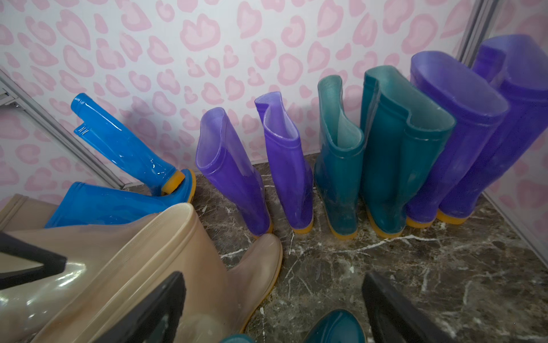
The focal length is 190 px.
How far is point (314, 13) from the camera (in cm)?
42.6
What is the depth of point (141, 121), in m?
0.626
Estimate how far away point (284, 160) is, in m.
0.287
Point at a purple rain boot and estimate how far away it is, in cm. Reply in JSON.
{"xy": [290, 168], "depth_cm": 29.4}
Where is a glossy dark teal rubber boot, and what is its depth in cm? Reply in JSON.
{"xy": [337, 168], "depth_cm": 24.2}
